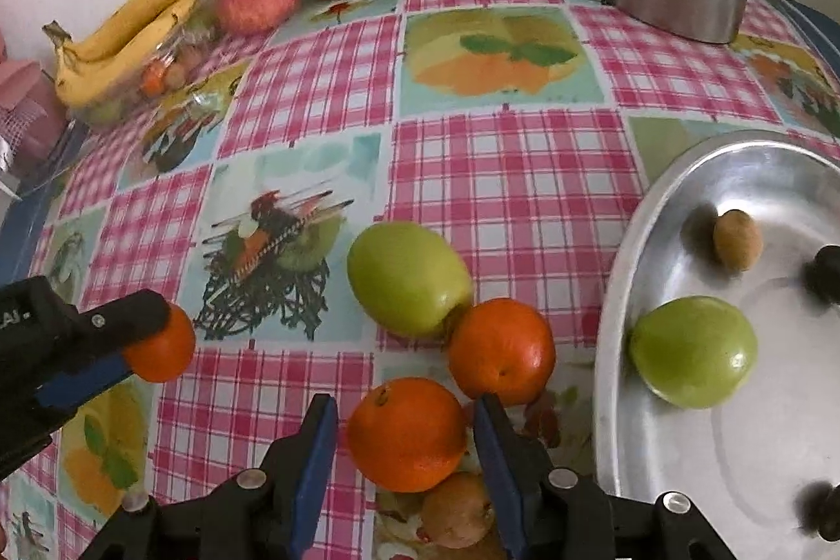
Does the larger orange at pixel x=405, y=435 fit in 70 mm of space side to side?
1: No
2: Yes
2
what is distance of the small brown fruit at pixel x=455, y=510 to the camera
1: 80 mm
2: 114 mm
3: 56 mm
2
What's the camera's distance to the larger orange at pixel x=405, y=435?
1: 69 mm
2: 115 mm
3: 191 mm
2
